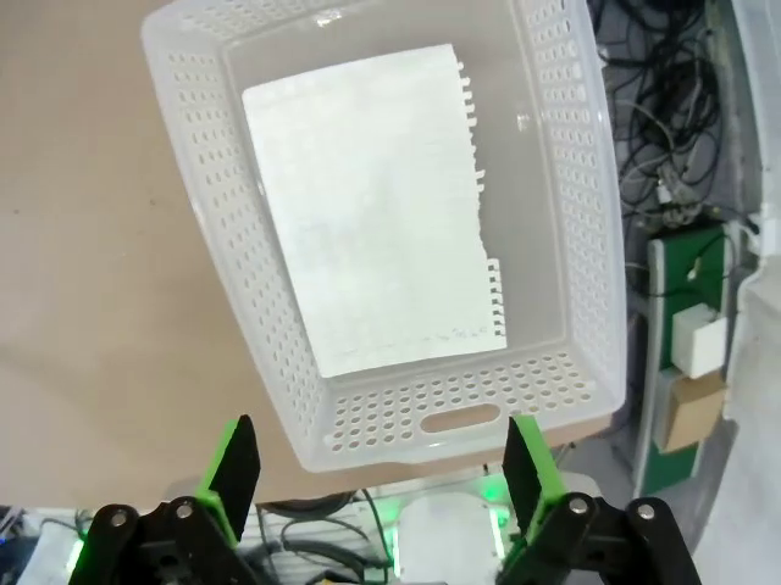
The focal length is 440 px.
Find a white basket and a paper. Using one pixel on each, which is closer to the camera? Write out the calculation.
White basket: at (527, 51), depth ≈ 23.6 cm
Paper: at (364, 151), depth ≈ 26.4 cm
Depths: 23.6 < 26.4
Closer: white basket
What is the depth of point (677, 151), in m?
0.997
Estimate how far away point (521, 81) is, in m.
0.245
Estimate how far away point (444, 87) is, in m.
0.248
